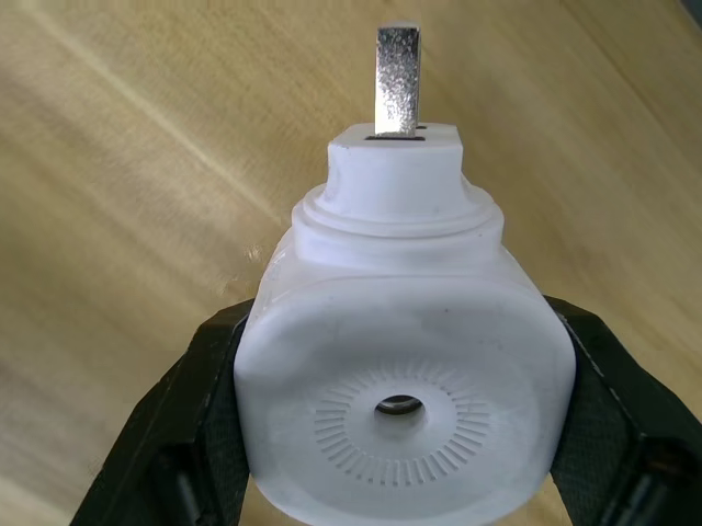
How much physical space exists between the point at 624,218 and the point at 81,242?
15.3 cm

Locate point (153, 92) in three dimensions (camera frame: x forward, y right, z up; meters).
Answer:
(0.107, -0.050, 0.043)

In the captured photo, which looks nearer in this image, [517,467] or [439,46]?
[517,467]

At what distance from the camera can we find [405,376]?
70mm

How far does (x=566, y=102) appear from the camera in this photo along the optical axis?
104 mm

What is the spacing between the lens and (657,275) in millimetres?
121

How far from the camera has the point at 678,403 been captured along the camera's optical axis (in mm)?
60

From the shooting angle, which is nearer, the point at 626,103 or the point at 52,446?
the point at 626,103

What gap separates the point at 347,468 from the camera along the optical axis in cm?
7.7

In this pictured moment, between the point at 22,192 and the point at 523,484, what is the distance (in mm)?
142

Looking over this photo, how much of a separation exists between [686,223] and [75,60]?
16.6cm

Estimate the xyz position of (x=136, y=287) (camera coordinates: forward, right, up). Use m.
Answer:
(0.127, -0.064, -0.008)

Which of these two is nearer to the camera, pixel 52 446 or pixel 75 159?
pixel 75 159

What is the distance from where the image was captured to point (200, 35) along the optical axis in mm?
101

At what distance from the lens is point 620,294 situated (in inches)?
4.87

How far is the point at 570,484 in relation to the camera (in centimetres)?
7.3

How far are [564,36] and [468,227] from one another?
0.213 ft
